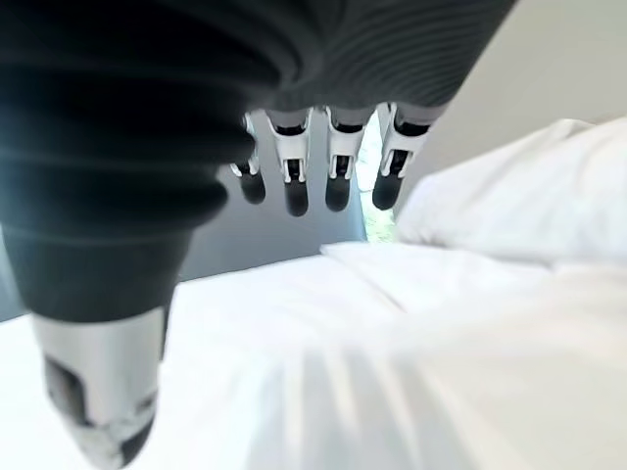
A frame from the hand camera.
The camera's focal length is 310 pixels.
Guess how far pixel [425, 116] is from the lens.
Roughly 105 millimeters.
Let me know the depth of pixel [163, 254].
Depth: 60 millimeters.
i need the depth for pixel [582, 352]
Pixel [582, 352] sits about 195 millimeters away.
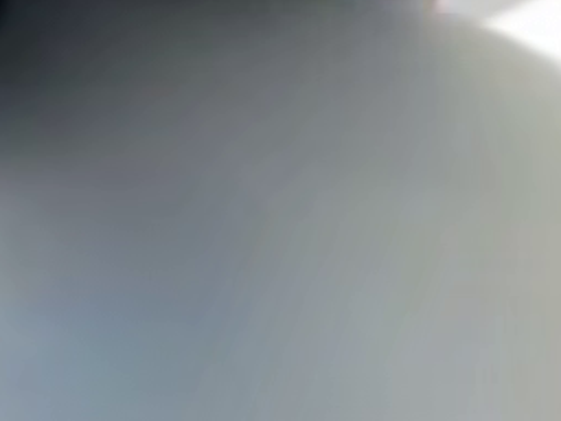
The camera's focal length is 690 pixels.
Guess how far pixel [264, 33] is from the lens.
Roughly 114 millimeters.
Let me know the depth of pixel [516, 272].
Depth: 122 millimeters.
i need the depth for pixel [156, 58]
Pixel [156, 58] sits about 107 millimeters away.
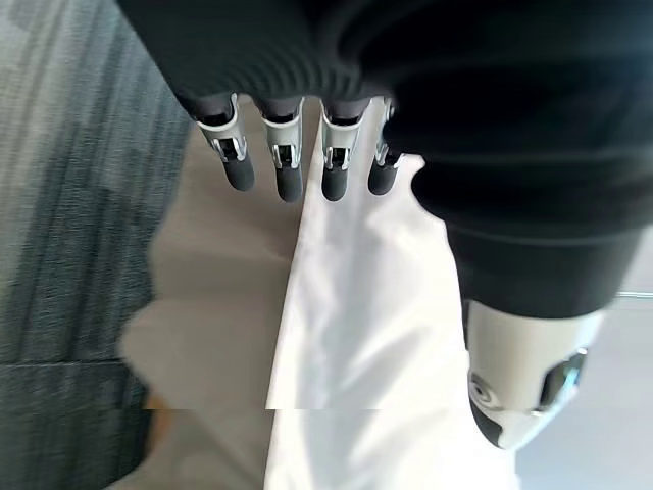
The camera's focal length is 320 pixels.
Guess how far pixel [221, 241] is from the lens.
Roughly 339 millimeters.
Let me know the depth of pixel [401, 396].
Depth: 208 millimeters.
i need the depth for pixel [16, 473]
Pixel [16, 473] sits about 458 millimeters away.
